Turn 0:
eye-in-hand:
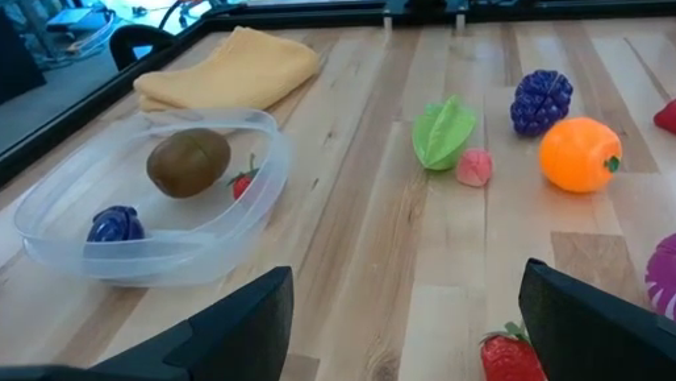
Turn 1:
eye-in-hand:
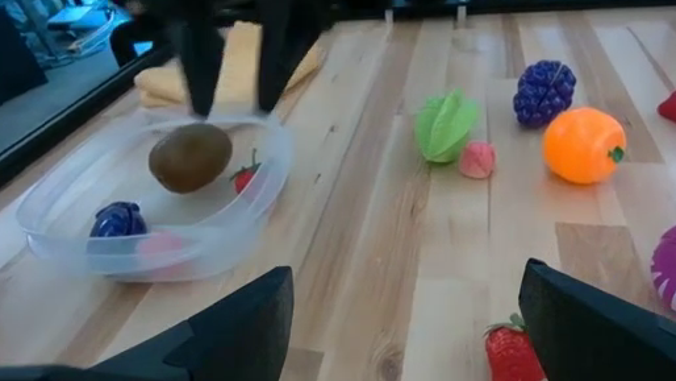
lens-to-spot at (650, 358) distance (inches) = 2.3
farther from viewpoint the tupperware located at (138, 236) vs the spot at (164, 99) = spot at (164, 99)
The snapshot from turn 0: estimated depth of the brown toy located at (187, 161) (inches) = 13.0
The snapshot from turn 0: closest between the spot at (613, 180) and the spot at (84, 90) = spot at (613, 180)
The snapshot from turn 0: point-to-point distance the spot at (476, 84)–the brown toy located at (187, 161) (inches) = 12.5
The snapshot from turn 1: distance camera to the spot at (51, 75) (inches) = 131.2
